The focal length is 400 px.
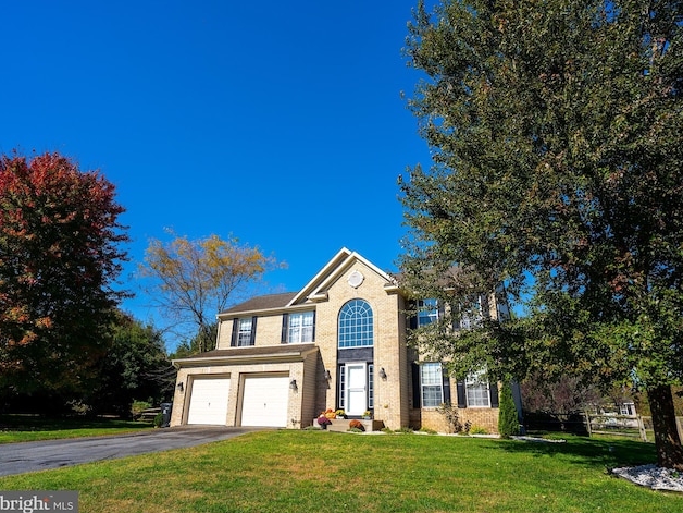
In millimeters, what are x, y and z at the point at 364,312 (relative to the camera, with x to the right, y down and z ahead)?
(1199, 2850, 20527)

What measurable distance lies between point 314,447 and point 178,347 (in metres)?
30.6

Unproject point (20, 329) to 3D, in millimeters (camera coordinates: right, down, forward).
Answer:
(-13767, 3127, 17151)

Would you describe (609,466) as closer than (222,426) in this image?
Yes

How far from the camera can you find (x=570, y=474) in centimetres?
872

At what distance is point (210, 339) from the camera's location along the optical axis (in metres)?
33.4

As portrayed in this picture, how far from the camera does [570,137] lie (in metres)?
8.21

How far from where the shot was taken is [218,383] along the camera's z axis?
2147cm

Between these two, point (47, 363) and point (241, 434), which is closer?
point (241, 434)

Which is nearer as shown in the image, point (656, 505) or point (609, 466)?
point (656, 505)

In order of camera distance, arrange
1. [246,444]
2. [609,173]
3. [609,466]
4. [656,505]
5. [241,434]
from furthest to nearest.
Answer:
[241,434]
[246,444]
[609,466]
[609,173]
[656,505]

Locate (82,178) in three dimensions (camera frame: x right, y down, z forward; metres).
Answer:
(-13.03, -3.93, 20.13)

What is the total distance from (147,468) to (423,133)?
35.6 ft

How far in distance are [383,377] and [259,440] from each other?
7.32m

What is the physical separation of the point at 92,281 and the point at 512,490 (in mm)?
20013

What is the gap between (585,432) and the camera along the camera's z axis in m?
18.8

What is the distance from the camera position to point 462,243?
33.2 ft

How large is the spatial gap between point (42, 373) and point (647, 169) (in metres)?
23.1

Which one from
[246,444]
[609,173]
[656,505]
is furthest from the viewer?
[246,444]

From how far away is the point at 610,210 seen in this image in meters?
8.56

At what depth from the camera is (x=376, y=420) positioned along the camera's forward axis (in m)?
17.8

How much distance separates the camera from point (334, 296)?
21481 millimetres

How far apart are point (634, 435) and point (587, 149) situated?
16311 millimetres
